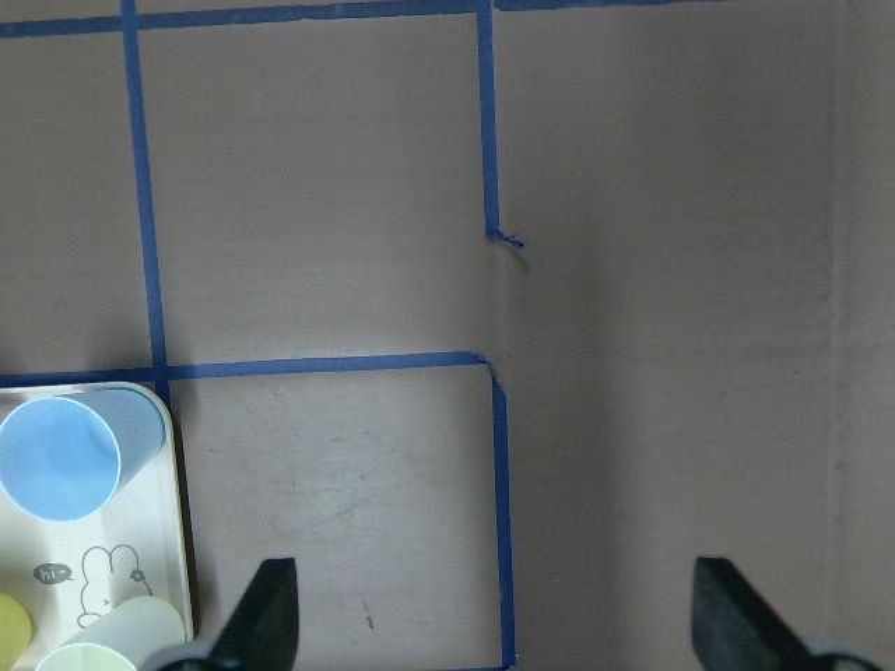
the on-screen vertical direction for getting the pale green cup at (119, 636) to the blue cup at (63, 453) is up
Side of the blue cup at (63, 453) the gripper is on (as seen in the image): right
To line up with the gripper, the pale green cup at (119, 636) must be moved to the right in this image.
